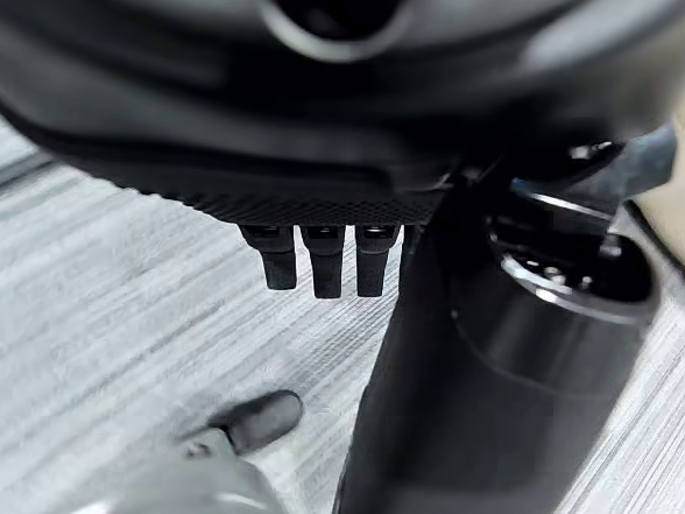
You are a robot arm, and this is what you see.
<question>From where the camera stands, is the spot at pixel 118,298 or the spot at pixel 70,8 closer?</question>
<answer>The spot at pixel 70,8</answer>
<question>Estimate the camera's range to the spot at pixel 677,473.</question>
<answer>Approximately 26.0 inches</answer>
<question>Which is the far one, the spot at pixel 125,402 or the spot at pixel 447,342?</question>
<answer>The spot at pixel 125,402</answer>
